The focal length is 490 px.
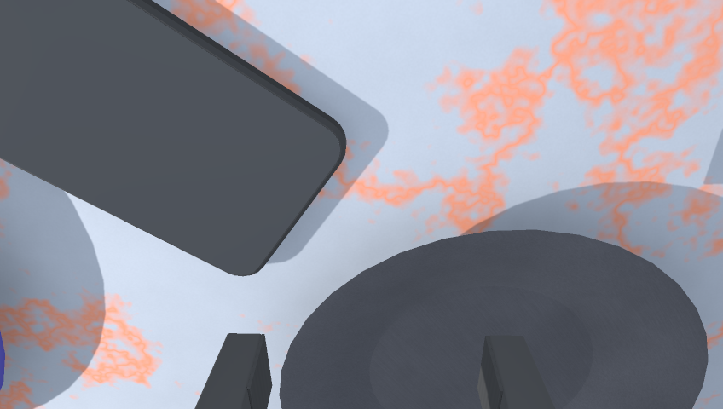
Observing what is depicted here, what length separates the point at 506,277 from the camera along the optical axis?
0.198m

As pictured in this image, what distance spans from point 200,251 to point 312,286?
49 mm

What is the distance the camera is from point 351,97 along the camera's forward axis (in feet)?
0.550

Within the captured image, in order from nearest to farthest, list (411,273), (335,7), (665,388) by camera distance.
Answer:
(335,7)
(411,273)
(665,388)

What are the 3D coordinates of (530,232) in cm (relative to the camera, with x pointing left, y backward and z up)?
(-5.9, -17.0, -1.0)

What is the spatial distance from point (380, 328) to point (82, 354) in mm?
141

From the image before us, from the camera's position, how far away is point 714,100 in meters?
0.168

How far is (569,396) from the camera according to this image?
0.240 m

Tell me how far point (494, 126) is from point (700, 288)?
0.122m

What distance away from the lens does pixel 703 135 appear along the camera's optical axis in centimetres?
17.4

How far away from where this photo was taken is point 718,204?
0.619 ft

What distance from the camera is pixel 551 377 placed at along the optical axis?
0.232m

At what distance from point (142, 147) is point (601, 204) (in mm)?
169

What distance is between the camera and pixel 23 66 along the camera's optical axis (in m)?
0.154

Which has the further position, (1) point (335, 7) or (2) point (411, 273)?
(2) point (411, 273)

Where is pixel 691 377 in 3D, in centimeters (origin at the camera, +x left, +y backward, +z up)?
(-14.0, -20.9, -7.4)

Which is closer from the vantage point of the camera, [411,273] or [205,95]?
[205,95]

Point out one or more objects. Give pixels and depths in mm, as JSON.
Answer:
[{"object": "plate", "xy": [500, 285], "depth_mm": 204}, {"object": "phone", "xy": [160, 127], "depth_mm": 165}]
